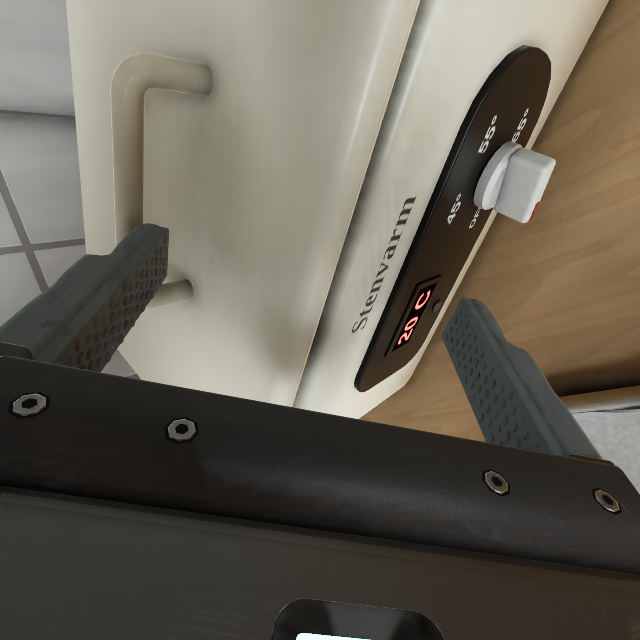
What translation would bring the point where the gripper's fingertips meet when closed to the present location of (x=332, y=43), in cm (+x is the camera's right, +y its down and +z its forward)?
(0.5, -6.1, -4.7)

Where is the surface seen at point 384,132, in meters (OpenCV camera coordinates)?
(0.019, -0.057, 0.120)

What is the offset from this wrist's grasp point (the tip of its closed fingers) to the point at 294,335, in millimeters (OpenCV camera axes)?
(-8, 19, -2)

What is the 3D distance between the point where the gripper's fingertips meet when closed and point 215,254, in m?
0.049

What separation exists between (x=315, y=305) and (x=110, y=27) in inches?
6.28

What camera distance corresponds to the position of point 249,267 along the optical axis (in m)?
0.156

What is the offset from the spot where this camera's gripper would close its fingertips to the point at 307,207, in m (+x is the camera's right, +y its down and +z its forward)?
(-0.003, -0.023, -0.025)

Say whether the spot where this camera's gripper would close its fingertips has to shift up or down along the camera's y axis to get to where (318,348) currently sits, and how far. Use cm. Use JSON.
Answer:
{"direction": "down", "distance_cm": 2.5}

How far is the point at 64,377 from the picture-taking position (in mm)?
60

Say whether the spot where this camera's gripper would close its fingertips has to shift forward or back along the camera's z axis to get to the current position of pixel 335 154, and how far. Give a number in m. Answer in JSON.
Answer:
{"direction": "back", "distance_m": 0.038}

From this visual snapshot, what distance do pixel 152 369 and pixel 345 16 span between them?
0.714 feet

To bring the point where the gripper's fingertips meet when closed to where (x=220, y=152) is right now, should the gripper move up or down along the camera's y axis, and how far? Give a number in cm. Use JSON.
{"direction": "up", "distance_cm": 5.0}

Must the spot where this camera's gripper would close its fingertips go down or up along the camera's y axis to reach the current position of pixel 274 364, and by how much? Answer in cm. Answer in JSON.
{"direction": "down", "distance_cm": 3.1}

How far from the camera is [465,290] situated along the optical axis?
25.7 centimetres

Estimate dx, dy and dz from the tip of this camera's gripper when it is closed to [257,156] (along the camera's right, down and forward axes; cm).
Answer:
(-2.0, -4.3, -1.6)

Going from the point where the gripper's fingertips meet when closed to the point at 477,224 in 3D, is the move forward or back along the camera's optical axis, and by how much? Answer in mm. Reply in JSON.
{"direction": "forward", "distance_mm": 49}

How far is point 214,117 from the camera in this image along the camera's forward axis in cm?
14.6

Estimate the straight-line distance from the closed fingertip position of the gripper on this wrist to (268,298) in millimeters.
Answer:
19

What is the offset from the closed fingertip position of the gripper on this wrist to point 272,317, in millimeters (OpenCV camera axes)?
(-17, 12, 2)
